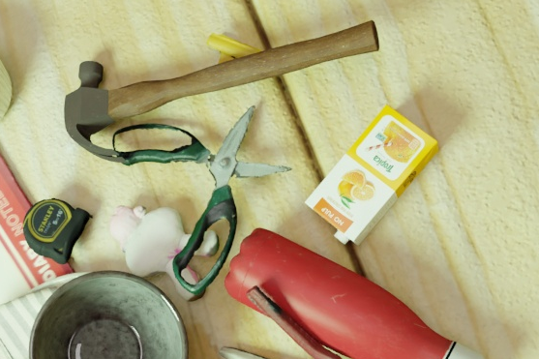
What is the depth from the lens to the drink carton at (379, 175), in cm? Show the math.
Opposite edges: (423, 130), (335, 237)
Real size across the view ≈ 12.8 cm
Size in the image = √((423 - 335)² + (237 - 130)²) = 139 px
Focal length ≈ 890 px
Distance = focal length × real size / size in the image = 890 × 12.8 / 139 = 82.0 cm
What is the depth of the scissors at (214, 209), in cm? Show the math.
Opposite edges: (123, 128), (201, 297)
Real size across the view ≈ 18.3 cm
Size in the image = √((201 - 123)² + (297 - 128)²) = 186 px
Distance = focal length × real size / size in the image = 890 × 18.3 / 186 = 87.6 cm
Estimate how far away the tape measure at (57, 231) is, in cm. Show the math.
Opposite edges: (65, 201), (39, 255)
Real size across the view ≈ 6.1 cm
Size in the image = √((65 - 39)² + (255 - 201)²) = 60 px
Distance = focal length × real size / size in the image = 890 × 6.1 / 60 = 90.5 cm
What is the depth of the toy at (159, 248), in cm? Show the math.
Opposite edges: (109, 230), (218, 246)
Real size across the view ≈ 11.0 cm
Size in the image = √((218 - 109)² + (246 - 230)²) = 110 px
Distance = focal length × real size / size in the image = 890 × 11.0 / 110 = 89.0 cm
